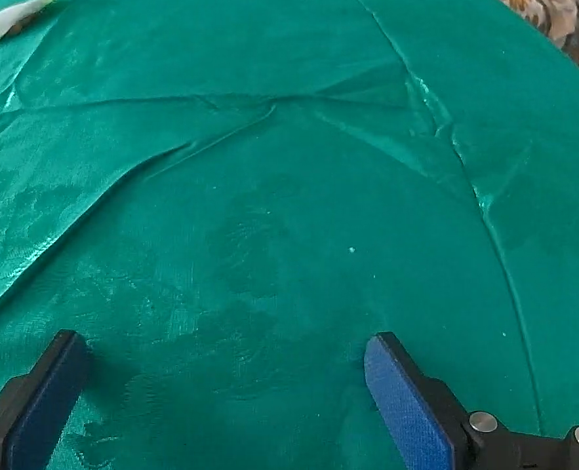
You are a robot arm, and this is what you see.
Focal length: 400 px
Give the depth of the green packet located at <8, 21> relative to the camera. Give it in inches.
8.8 in
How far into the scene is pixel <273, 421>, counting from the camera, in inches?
4.2 in
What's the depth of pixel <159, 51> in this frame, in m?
0.216 m
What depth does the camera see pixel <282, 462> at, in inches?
3.9 in
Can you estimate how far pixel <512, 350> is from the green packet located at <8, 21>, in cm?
37.1 cm
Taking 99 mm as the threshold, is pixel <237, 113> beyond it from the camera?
yes
